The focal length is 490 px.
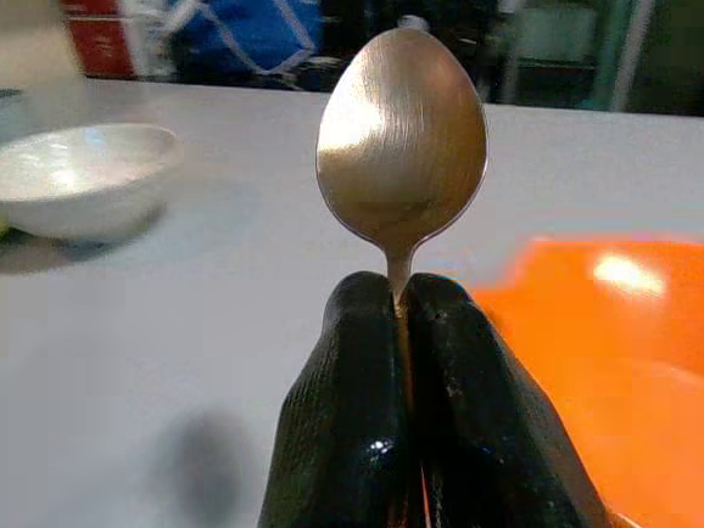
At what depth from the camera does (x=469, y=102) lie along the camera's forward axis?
0.116 meters

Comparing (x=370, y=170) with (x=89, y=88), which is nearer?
(x=370, y=170)

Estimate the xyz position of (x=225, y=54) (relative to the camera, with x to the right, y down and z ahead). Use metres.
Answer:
(-0.231, -0.385, 0.903)

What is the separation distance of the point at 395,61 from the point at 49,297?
301 millimetres

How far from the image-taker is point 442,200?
0.115m

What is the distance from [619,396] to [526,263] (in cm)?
7.1

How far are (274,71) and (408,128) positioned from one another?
2.809ft

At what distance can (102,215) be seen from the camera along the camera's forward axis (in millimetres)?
351

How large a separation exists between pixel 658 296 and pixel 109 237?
1.188 ft

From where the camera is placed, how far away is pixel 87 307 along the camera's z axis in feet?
1.028

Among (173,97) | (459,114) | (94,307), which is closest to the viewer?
(459,114)

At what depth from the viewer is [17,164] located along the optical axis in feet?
1.316

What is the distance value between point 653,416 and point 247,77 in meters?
0.875

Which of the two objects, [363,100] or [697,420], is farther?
[697,420]

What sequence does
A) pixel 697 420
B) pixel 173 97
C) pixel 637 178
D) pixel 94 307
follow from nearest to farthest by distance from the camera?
pixel 697 420 → pixel 94 307 → pixel 637 178 → pixel 173 97

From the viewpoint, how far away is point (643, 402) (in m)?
0.217

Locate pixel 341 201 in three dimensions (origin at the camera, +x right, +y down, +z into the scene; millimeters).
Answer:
(-3, -15, 120)

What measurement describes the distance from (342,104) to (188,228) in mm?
302

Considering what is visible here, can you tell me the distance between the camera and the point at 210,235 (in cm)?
38.3

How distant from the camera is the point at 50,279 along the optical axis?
0.342 metres

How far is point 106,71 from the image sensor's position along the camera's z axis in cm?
95.5

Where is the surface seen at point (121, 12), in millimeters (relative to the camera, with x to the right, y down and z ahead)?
(-414, -451, 883)

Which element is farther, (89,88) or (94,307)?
(89,88)
